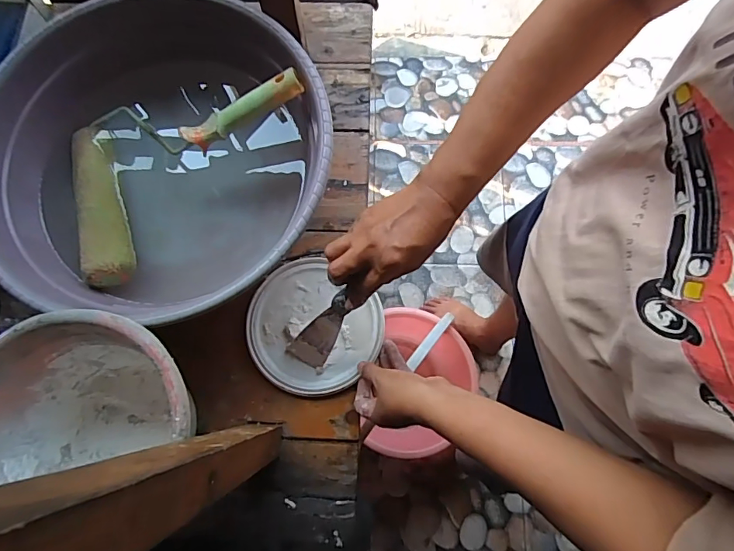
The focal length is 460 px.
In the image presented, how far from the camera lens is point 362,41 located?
731mm

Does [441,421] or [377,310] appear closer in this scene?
[441,421]

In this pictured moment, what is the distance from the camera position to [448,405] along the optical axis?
461 mm

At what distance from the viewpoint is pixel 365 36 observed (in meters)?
0.735

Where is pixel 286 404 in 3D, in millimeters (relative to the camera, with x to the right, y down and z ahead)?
(-105, 168, 589)

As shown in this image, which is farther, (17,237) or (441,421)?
(17,237)

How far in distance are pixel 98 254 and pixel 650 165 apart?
1.884 feet

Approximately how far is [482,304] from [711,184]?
3.667 feet

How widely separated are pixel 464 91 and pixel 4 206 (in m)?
1.457

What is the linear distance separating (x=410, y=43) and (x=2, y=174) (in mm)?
1544

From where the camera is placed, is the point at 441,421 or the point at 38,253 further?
the point at 38,253

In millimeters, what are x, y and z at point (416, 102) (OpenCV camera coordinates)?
(169, -602, 1596)

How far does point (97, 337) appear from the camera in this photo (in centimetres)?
49.9

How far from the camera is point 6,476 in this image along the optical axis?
481 millimetres

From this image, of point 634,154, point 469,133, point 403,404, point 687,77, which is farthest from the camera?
point 403,404

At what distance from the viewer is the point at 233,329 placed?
0.632m

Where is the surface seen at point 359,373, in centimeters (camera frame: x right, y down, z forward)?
(-1.0, 12.5, 58.3)

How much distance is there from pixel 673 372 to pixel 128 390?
588mm

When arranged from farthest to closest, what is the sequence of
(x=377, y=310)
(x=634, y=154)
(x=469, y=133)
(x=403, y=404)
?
1. (x=377, y=310)
2. (x=403, y=404)
3. (x=469, y=133)
4. (x=634, y=154)

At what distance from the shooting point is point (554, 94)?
16.13 inches

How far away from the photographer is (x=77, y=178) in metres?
0.592

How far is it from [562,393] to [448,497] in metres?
0.845

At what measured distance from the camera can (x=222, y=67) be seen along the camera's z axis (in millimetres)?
663
